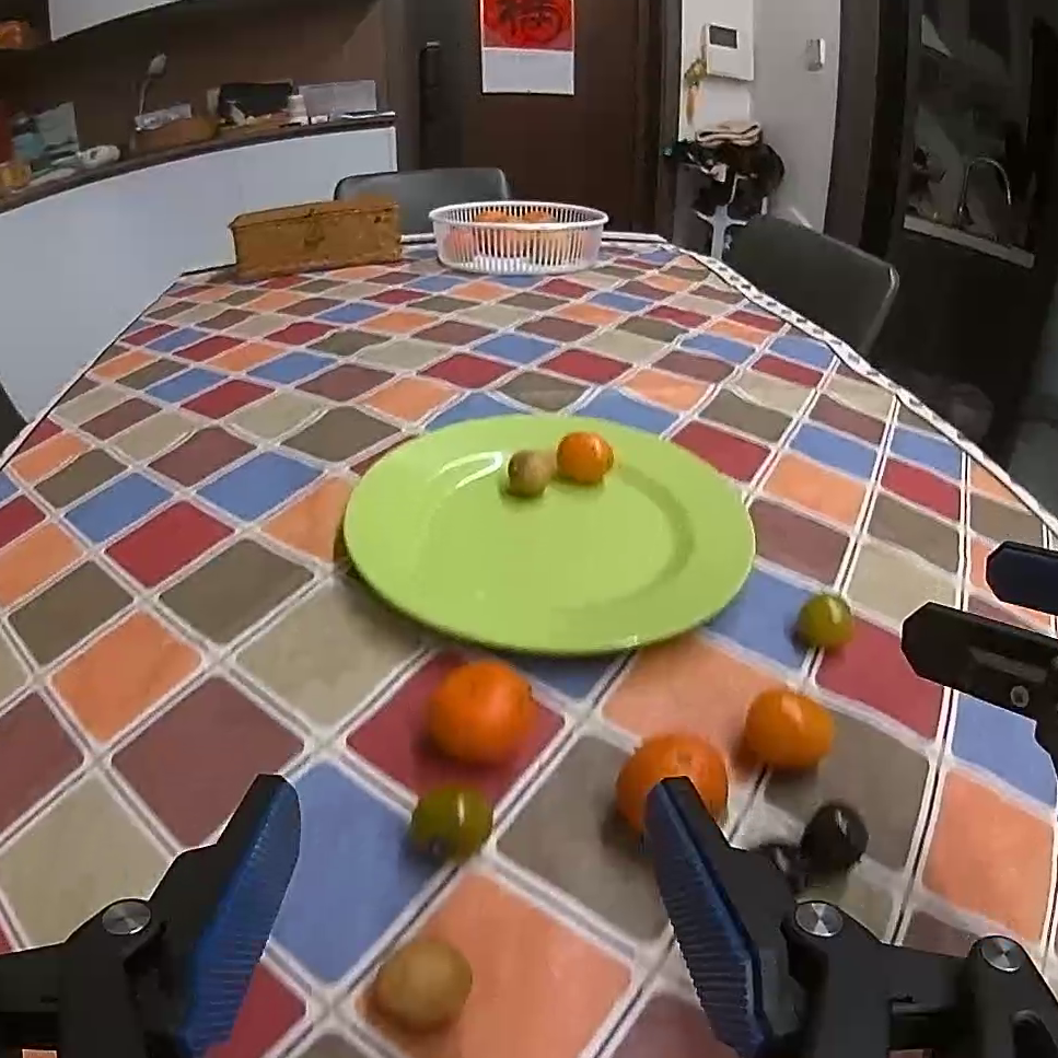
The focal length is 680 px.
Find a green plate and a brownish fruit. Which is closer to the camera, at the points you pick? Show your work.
Green plate: pixel (480, 573), depth ≈ 33.6 cm
Brownish fruit: pixel (532, 472), depth ≈ 37.8 cm
Comparison: 33.6 < 37.8
Closer: green plate
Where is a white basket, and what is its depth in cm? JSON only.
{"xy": [519, 236], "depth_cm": 81.4}
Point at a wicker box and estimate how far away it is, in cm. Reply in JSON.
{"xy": [316, 236], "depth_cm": 85.8}
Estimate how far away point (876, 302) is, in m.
0.604
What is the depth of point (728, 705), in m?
0.275
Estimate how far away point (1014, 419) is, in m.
1.116
